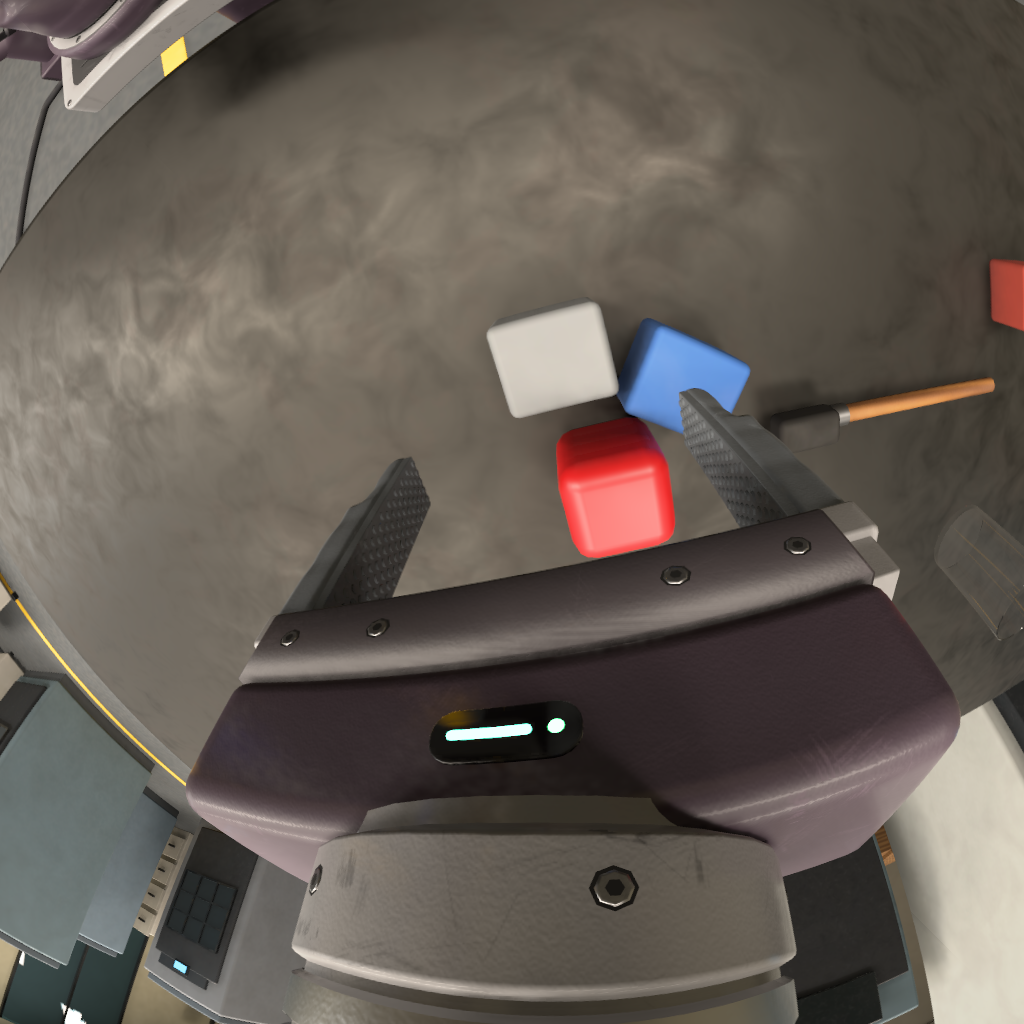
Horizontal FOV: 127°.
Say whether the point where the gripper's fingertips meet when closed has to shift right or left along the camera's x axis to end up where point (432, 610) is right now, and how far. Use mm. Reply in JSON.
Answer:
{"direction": "left", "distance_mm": 28}

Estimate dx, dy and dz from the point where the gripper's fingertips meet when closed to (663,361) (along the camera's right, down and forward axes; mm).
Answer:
(83, -72, 91)

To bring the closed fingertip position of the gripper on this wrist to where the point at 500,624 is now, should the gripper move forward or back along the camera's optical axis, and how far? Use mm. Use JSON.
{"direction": "back", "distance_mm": 114}

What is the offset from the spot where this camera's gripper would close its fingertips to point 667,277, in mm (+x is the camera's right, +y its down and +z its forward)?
(99, -146, 110)

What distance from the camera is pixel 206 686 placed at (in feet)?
1.993

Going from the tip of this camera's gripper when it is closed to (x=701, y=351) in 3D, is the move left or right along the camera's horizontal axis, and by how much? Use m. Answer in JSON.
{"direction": "right", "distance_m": 0.108}

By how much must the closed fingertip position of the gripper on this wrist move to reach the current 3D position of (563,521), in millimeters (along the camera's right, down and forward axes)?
(31, 34, 221)

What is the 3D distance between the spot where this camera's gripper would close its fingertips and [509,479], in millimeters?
204

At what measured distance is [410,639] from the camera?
0.235 ft

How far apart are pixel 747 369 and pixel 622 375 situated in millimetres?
92

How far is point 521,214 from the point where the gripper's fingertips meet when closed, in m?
0.208

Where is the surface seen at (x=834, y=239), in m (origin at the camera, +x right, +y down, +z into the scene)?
(0.256, -0.217, 0.257)

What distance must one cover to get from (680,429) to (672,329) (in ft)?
0.226

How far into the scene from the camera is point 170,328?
1.063 feet

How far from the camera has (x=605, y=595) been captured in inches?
2.67

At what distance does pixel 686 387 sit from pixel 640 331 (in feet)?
0.184

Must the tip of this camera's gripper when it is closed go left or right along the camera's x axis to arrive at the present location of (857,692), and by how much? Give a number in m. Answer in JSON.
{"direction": "right", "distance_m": 0.024}

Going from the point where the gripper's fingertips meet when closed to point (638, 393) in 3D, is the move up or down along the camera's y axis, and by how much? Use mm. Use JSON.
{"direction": "up", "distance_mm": 52}

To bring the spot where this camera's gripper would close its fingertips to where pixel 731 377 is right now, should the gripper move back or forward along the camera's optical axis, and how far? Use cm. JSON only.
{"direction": "forward", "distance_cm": 9.2}

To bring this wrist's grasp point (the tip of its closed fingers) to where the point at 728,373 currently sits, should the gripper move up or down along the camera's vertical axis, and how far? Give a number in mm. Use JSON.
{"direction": "up", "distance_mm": 67}
